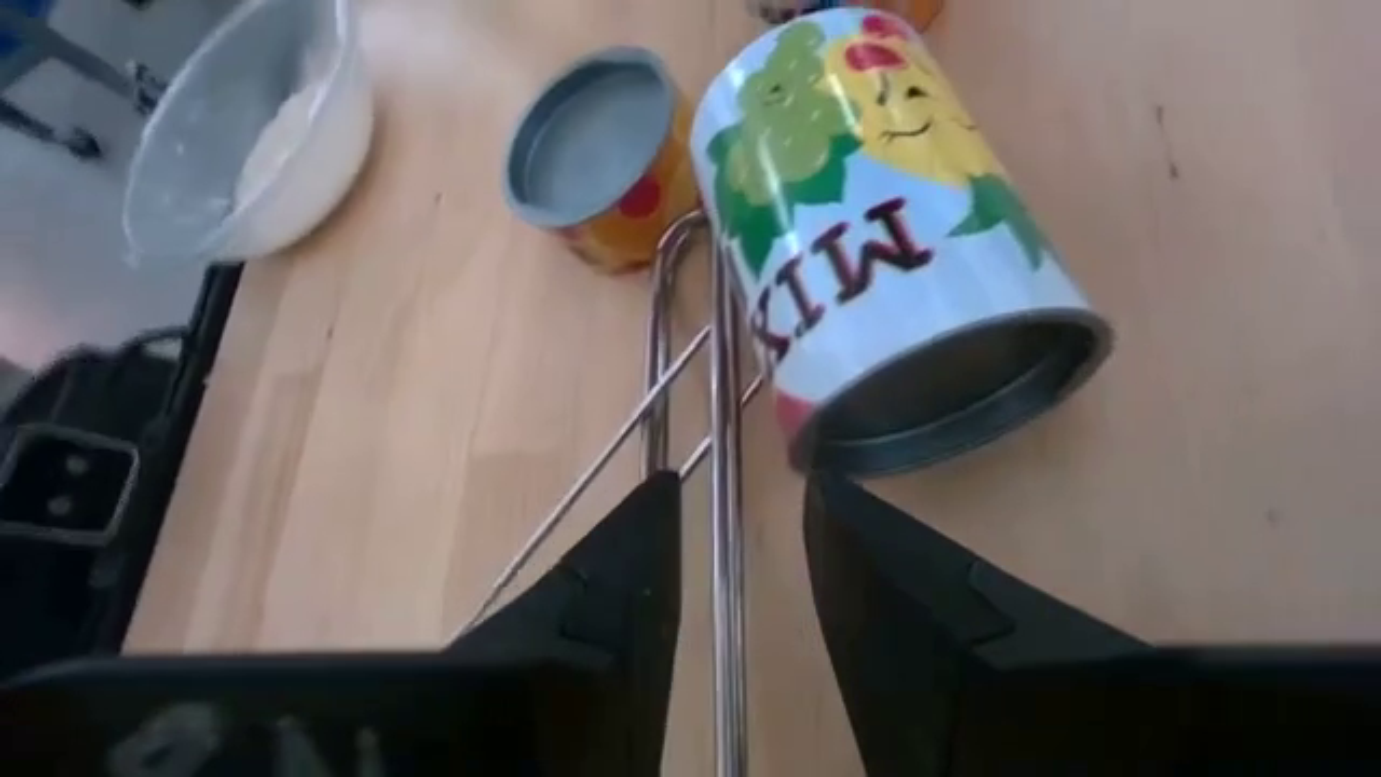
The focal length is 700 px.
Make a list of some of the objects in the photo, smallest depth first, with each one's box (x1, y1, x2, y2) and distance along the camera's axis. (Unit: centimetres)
1. white printed tin can: [690, 9, 1111, 475], 11.7 cm
2. small orange tin can: [505, 47, 699, 274], 21.4 cm
3. clear plastic bowl: [123, 0, 373, 265], 34.5 cm

